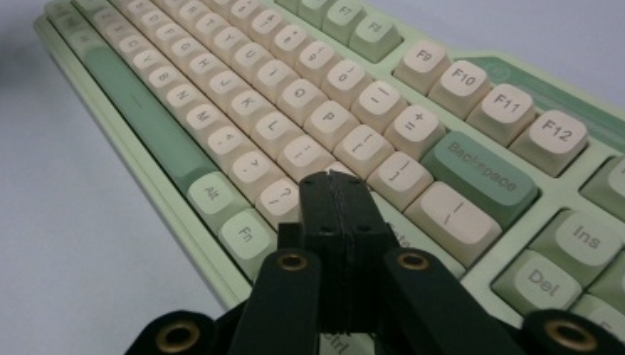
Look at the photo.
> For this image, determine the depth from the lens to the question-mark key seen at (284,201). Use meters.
0.135
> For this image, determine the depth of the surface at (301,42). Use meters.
0.171
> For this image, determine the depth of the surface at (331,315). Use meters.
0.077
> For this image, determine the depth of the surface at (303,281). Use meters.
0.064
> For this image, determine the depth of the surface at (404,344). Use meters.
0.064
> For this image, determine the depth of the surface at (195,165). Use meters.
0.150
